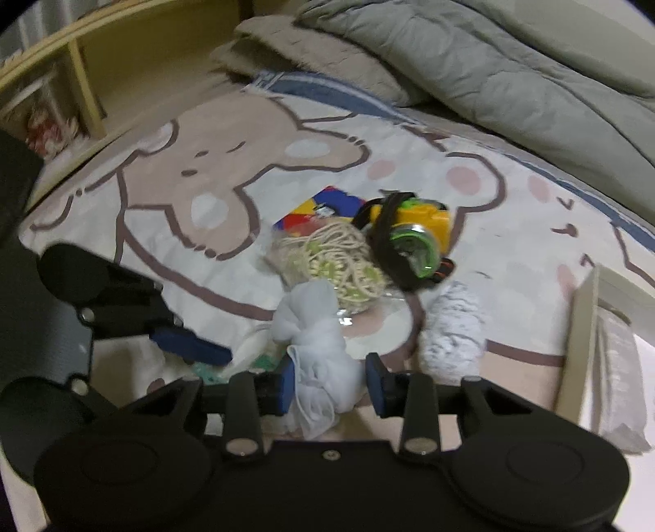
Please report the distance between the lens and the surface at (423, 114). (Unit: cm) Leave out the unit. 52.7
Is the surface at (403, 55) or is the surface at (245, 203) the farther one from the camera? surface at (403, 55)
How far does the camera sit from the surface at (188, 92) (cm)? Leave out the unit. 55.2
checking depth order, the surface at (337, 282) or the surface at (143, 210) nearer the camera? surface at (337, 282)
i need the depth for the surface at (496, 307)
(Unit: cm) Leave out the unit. 23.9
